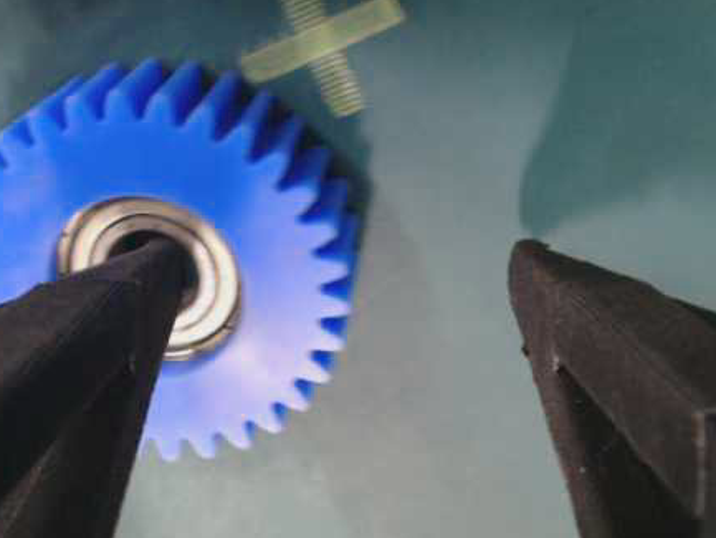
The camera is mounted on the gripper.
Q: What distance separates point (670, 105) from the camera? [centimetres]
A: Approximately 16.7cm.
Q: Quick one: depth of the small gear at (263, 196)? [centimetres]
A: Approximately 16.1cm.
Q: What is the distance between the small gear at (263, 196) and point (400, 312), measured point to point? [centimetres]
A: Approximately 3.9cm.
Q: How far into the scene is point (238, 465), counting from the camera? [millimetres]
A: Approximately 205mm.
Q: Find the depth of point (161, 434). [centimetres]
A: Approximately 18.2cm.
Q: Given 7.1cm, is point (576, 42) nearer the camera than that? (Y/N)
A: N.
